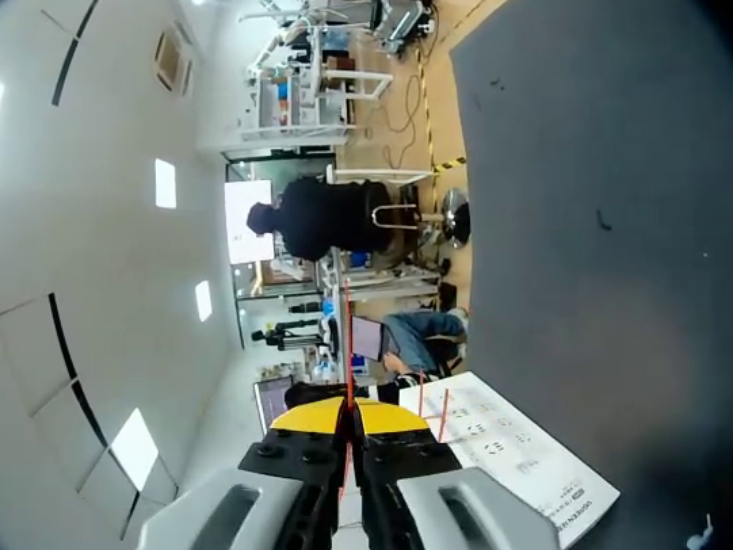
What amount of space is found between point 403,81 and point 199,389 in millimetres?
4619

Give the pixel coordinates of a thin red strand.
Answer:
(350,354)

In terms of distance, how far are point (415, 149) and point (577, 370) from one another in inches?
87.55

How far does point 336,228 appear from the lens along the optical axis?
1.418m

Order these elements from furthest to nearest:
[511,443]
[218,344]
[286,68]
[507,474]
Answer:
1. [218,344]
2. [286,68]
3. [511,443]
4. [507,474]

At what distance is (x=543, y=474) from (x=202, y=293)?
4.893 m

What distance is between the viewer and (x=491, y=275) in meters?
0.321

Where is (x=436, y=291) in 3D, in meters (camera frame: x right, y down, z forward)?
(0.508, 0.121, 2.015)

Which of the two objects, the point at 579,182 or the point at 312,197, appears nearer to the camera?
the point at 579,182

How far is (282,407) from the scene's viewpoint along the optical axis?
228.7 centimetres

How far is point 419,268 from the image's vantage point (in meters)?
2.237

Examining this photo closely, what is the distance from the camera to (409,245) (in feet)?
5.201

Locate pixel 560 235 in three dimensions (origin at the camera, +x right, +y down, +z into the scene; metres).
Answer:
(0.176, -0.036, 0.214)

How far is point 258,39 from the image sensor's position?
3.263 m

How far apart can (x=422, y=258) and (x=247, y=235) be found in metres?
1.355

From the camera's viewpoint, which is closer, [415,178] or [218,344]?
[415,178]

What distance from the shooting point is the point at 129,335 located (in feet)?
6.385

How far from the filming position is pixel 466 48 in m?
0.272
